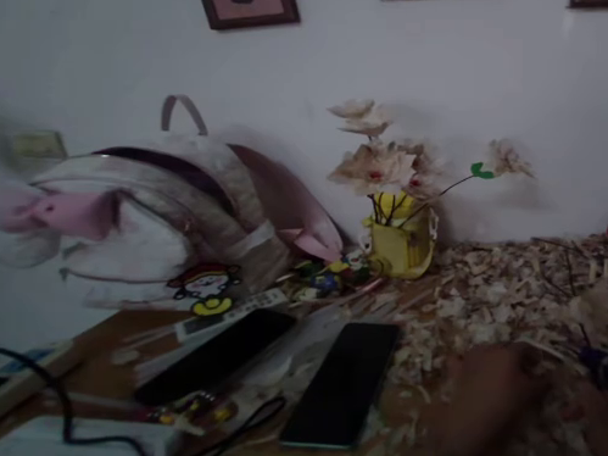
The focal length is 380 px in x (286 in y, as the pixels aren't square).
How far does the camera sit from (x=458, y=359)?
444 mm

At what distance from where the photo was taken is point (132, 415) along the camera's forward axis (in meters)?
0.527

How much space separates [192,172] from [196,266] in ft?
0.595

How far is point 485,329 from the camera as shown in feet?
1.618

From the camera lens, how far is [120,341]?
2.242ft

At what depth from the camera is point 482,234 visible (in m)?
0.663

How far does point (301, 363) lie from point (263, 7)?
648 mm

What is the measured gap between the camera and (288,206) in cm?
76.5

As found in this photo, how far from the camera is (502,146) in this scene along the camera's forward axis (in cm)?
43.1

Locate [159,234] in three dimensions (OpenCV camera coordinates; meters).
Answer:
(-0.146, 0.000, 0.558)

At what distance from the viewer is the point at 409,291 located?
619 millimetres

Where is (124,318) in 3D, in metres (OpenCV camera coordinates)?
(-0.205, 0.140, 0.713)

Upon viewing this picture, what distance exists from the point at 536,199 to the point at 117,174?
0.566 m

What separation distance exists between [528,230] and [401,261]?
8.99 inches

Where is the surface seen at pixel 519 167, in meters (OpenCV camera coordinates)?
(0.242, -0.081, 0.411)

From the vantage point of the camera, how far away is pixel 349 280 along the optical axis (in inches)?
25.19
